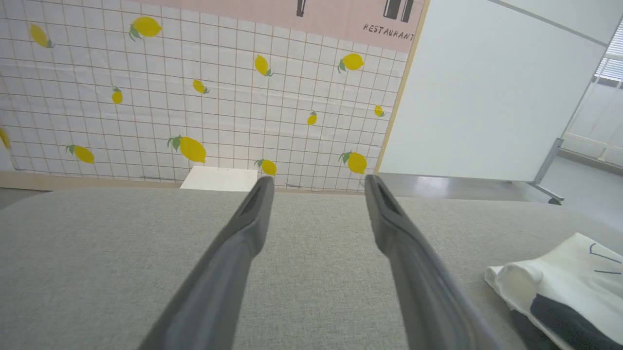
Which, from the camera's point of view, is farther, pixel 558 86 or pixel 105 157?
pixel 558 86

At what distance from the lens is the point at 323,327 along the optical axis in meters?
0.192

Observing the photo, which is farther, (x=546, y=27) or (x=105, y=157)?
(x=546, y=27)

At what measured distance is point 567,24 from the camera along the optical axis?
1.017m

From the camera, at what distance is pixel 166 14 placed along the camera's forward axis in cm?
62.9

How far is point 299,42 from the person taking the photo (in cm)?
71.5

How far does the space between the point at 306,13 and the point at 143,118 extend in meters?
0.591

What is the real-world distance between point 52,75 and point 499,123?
1.787 m

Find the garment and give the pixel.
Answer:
[565, 292]

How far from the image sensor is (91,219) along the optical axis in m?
0.274

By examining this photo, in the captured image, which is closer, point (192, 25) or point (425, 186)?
point (192, 25)

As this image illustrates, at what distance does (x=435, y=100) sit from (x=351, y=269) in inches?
41.73

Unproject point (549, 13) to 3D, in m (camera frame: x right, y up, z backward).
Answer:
(1.061, 0.671, -0.984)

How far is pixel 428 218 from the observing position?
366 millimetres

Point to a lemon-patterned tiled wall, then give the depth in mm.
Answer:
(194, 96), 735 mm

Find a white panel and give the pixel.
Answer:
(487, 96)

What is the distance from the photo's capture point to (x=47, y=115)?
68.7 cm

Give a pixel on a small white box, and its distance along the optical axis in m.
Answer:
(219,179), 0.790 m

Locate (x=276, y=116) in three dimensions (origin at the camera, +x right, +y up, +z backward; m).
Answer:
(-0.111, 0.166, -0.804)

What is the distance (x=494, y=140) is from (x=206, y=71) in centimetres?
139.2

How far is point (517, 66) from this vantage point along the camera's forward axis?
107.2 cm
